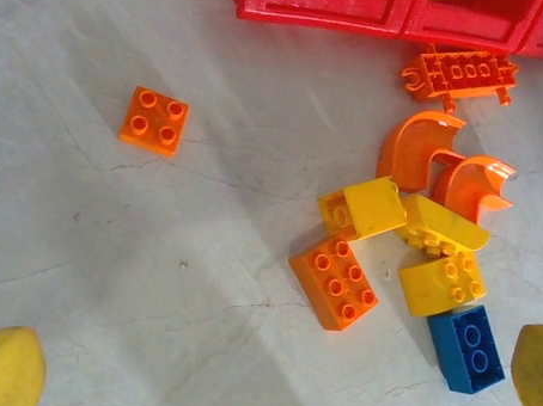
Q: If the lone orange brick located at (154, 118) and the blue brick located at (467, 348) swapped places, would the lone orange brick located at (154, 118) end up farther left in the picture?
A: no
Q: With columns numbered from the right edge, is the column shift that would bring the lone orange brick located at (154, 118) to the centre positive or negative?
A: negative
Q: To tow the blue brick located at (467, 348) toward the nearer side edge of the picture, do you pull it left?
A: no
